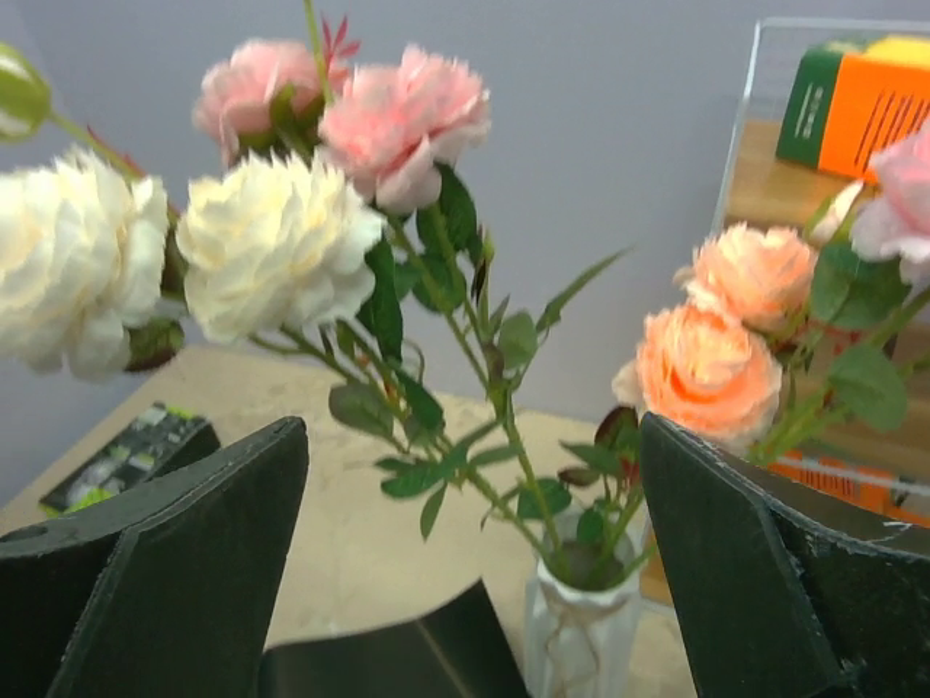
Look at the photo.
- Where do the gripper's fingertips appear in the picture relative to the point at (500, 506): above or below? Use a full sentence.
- The gripper's fingertips appear above the point at (500, 506) in the picture.
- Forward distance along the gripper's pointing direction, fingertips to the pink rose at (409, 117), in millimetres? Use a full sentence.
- The forward distance from the fingertips along the gripper's pointing direction to the pink rose at (409, 117) is 106 mm.
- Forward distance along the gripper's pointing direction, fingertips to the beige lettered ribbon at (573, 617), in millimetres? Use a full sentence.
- The forward distance from the fingertips along the gripper's pointing direction to the beige lettered ribbon at (573, 617) is 19 mm.
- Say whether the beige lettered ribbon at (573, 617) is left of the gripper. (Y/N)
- N.
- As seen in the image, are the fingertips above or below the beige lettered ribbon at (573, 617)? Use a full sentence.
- In the image, the fingertips are above the beige lettered ribbon at (573, 617).
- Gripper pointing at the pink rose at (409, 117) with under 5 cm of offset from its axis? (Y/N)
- Y.
